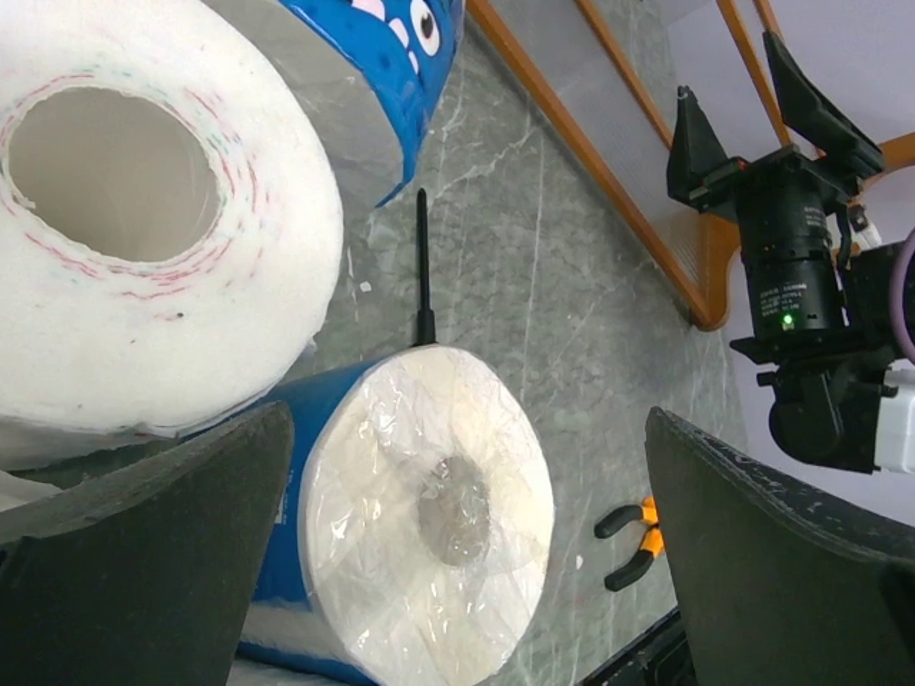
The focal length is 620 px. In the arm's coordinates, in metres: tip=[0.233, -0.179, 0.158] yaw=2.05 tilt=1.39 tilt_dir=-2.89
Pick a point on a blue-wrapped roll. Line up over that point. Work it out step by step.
Blue-wrapped roll: at (402, 530)
Spot straight below the gripper: (351, 444)
Offset right in the image ~ 0.022 m
Offset up in the image ~ -0.021 m
Image right, in the arm's axes = (cos(yaw), sin(yaw)) = (cos(2.05), sin(2.05)) = (-0.461, 0.887)
Image up, in the arm's axes = (-sin(yaw), cos(yaw)) = (-0.887, -0.461)
Move = offset right * image right + offset up * image up = 0.022 * (-0.461, 0.887) + (-0.021) * (-0.887, -0.461) = (0.008, 0.029) m
New position = tip + move = (0.233, -0.179) + (0.008, 0.029) = (0.241, -0.150) m
Length of the move = sqrt(0.008**2 + 0.029**2) = 0.030 m
Lined up already (within 0.02 m)? 0.030 >= 0.02, so no
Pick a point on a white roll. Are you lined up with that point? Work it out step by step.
White roll: at (102, 215)
Spot straight below the gripper: (351, 444)
Offset right in the image ~ -0.077 m
Offset up in the image ~ 0.031 m
Image right, in the arm's axes = (cos(yaw), sin(yaw)) = (cos(2.05), sin(2.05)) = (-0.461, 0.887)
Image up, in the arm's axes = (-sin(yaw), cos(yaw)) = (-0.887, -0.461)
Move = offset right * image right + offset up * image up = -0.077 * (-0.461, 0.887) + 0.031 * (-0.887, -0.461) = (0.008, -0.083) m
New position = tip + move = (0.233, -0.179) + (0.008, -0.083) = (0.241, -0.262) m
Length of the move = sqrt(0.008**2 + (-0.083)**2) = 0.083 m
Lined up (within 0.02 m)? 0.083 >= 0.02, so no
